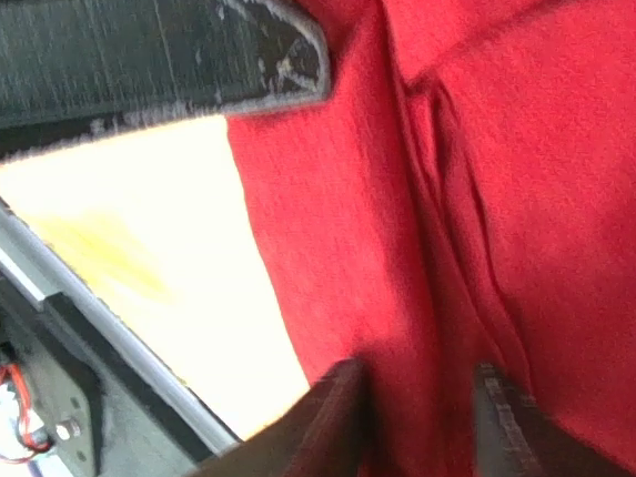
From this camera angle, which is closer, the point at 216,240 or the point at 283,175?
the point at 283,175

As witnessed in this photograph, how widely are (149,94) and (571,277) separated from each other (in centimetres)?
7.9

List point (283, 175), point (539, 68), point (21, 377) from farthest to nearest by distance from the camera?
point (21, 377) → point (283, 175) → point (539, 68)

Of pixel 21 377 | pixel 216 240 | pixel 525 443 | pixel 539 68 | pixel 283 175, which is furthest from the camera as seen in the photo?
pixel 21 377

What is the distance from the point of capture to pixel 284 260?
0.502 feet

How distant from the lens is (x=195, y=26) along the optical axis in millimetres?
126

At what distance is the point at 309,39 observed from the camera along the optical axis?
13.0 centimetres

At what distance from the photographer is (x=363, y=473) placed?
141mm

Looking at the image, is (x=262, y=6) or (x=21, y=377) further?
(x=21, y=377)

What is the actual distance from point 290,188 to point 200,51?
32 millimetres

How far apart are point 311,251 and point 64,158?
16.1cm

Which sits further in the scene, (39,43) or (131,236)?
(131,236)

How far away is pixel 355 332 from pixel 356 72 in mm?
50

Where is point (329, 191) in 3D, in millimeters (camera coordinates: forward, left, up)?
(141, -3, 9)

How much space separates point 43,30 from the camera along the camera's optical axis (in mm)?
124

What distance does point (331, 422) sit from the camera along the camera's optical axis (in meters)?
0.10

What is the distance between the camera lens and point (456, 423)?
0.460 ft

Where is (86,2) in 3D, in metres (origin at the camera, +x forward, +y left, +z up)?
(0.123, 0.036, 0.037)

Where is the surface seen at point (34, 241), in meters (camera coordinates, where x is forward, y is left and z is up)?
(0.363, 0.132, -0.002)

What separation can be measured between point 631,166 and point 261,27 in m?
0.07

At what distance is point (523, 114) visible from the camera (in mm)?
117

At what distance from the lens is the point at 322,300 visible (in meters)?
0.15

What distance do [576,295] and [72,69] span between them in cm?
9.3
